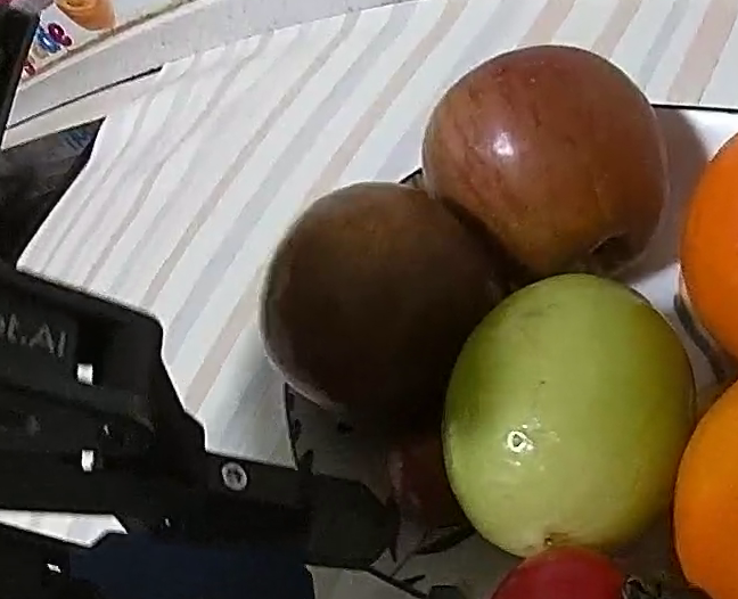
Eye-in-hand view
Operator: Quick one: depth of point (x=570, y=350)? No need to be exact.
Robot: Close to 13 cm.
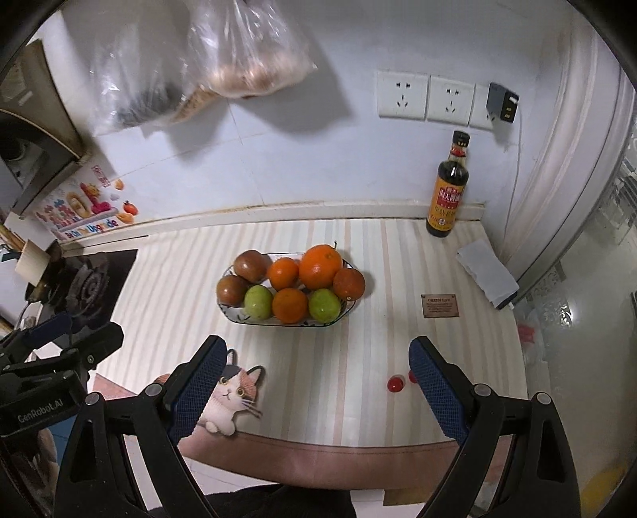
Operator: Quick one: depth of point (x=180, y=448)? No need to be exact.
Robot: Close to 32 cm.
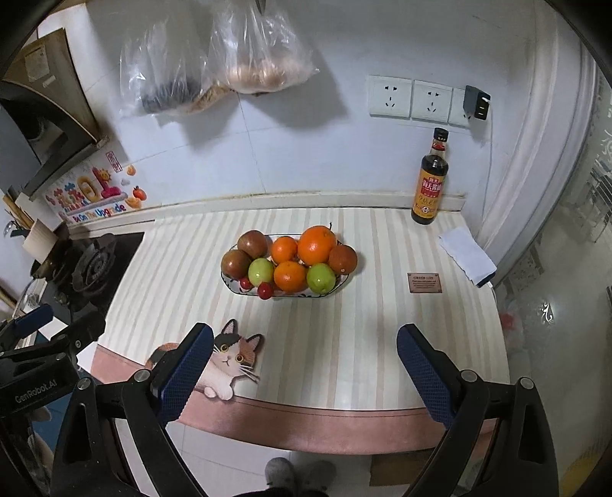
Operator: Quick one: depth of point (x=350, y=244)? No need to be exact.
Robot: Close to 53 cm.
